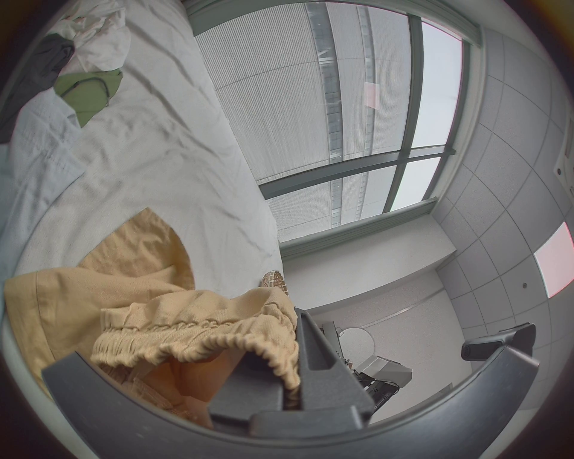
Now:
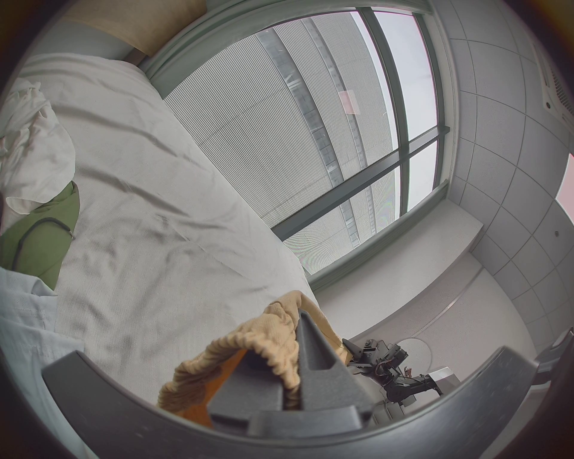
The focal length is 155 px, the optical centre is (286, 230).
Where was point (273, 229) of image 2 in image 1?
[259, 186]
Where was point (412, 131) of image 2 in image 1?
[418, 141]
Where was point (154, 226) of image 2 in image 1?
[165, 125]
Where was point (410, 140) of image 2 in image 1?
[413, 147]
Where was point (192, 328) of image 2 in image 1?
[168, 206]
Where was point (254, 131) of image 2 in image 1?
[269, 88]
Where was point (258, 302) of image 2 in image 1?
[228, 226]
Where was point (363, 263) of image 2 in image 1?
[335, 246]
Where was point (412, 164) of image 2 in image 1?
[407, 168]
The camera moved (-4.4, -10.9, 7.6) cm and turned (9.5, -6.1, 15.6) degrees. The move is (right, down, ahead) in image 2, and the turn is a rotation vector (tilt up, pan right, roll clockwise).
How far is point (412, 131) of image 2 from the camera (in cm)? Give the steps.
Same point in image 1: (418, 141)
Lens distortion: too large to triangulate
Depth by eye ≈ 125.8 cm
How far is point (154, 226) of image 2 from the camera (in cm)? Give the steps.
Same point in image 1: (165, 125)
Lens distortion: too large to triangulate
Depth by eye ≈ 25.1 cm
